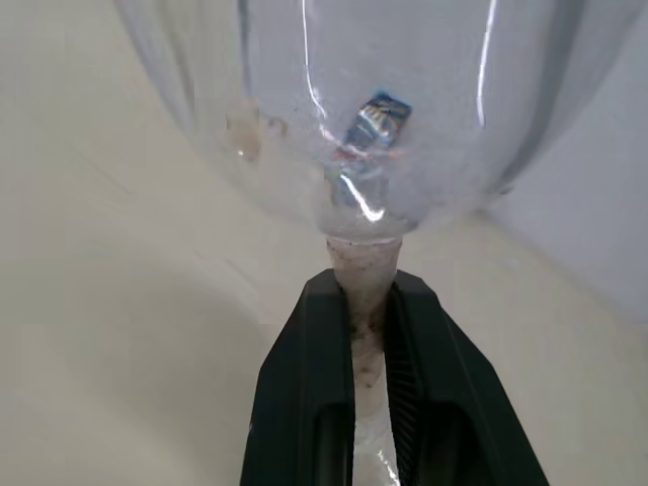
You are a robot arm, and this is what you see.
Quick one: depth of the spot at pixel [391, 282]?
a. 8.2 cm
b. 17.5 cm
a

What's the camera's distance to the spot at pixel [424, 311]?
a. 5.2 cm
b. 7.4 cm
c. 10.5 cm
b

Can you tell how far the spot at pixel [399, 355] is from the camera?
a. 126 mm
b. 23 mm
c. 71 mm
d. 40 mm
c

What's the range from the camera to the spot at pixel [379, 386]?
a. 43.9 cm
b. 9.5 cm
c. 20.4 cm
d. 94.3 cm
b

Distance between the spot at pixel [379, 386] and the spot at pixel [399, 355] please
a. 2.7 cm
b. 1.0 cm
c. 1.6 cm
a

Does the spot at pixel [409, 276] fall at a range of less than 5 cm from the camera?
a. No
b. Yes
a

